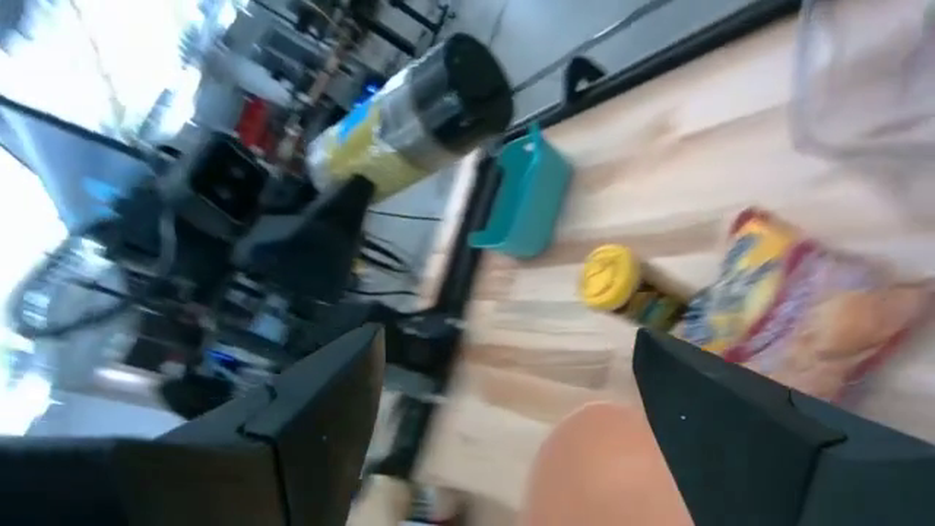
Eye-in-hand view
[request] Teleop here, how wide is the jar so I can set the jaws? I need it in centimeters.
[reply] 4.1
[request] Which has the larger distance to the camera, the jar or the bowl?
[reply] bowl
